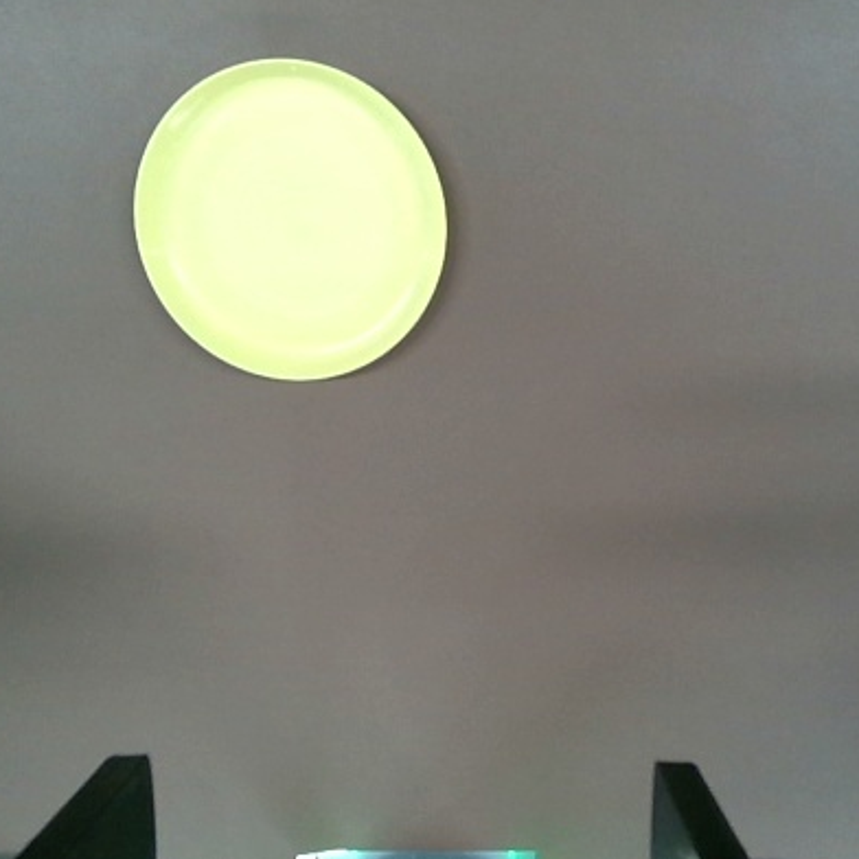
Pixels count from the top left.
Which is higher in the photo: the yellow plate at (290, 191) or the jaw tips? the yellow plate at (290, 191)
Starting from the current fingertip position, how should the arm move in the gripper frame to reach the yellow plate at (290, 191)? left: 3.6 inches, then up: 7.4 inches, then forward: 14.5 inches
